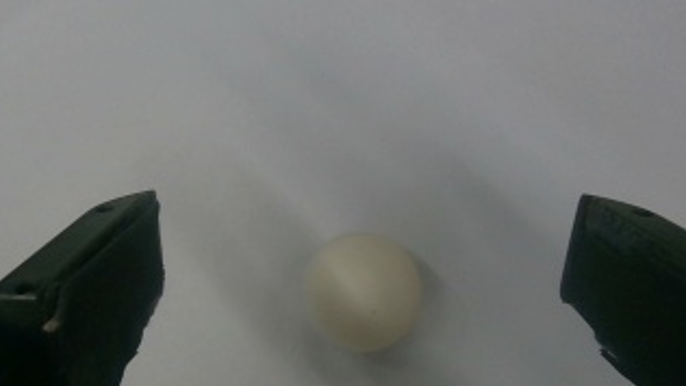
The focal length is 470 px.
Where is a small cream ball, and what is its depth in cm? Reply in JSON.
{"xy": [363, 291], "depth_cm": 14.5}
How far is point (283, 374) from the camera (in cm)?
17.3
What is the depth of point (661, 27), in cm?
22.5
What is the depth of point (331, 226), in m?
0.193
